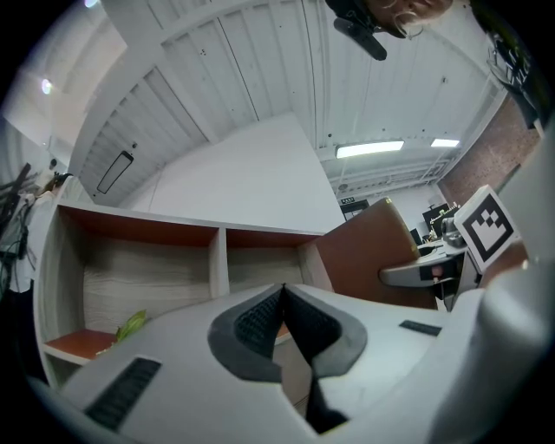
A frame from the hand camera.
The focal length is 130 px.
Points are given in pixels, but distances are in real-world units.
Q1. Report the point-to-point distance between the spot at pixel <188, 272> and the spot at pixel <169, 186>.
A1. 160.6 centimetres

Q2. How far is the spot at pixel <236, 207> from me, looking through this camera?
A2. 90.3 centimetres

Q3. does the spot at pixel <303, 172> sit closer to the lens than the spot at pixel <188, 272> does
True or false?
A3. False

